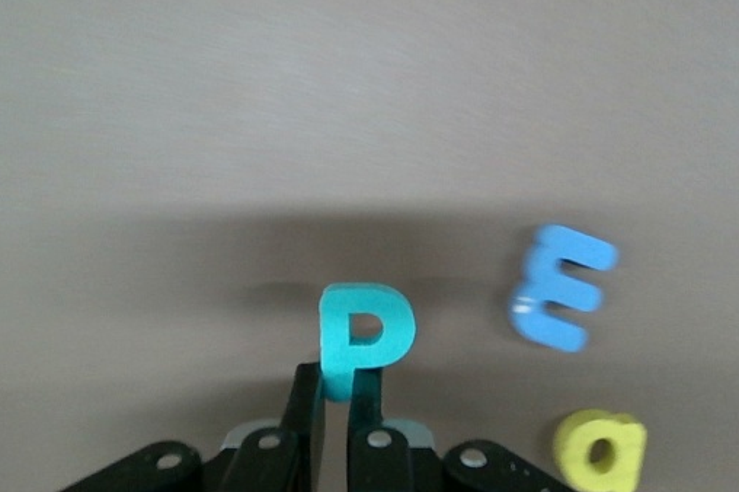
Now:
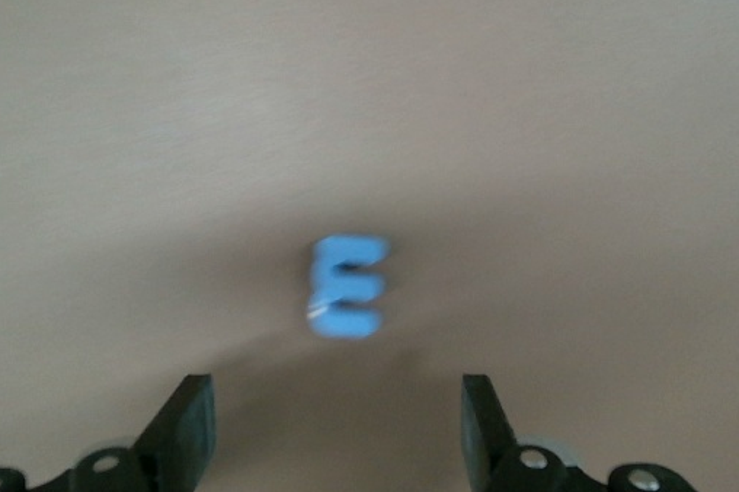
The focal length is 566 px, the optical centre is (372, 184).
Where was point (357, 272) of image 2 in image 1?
[576, 275]
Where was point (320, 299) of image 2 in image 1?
[531, 293]
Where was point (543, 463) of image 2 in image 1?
on the gripper
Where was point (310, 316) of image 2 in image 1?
[515, 310]
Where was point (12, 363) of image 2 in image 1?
[182, 271]
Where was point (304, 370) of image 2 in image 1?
[487, 369]
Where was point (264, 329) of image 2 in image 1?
[455, 311]
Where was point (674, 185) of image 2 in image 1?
out of view
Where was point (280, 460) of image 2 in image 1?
hidden
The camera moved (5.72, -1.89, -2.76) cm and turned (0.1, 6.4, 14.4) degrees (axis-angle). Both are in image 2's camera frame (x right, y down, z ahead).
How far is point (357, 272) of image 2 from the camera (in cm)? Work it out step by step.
In image 1: (576, 275)
Lens distortion: small
With the camera's turn undone = (576, 275) rotated by (-0.1, -6.4, -14.4) degrees = (523, 229)
Shift in x = 523 - 357 = 166 px
Pixels from centre = 523 - 372 = 151 px
Depth = (focal length × move right - pixels from centre × move ahead) / shift = (566 × 5.72 - 151 × (-2.76)) / 166 = (3237.52 - (-416.76)) / 166 = 3654.28 / 166 = 22.0 cm
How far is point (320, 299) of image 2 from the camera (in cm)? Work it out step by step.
In image 1: (531, 293)
Lens distortion: small
With the camera's turn undone = (531, 293) rotated by (-0.1, -6.4, -14.4) degrees = (487, 257)
Shift in x = 487 - 320 = 167 px
Pixels from centre = 487 - 372 = 115 px
Depth = (focal length × move right - pixels from centre × move ahead) / shift = (566 × 5.72 - 115 × (-2.76)) / 167 = (3237.52 - (-317.4)) / 167 = 3554.92 / 167 = 21.3 cm
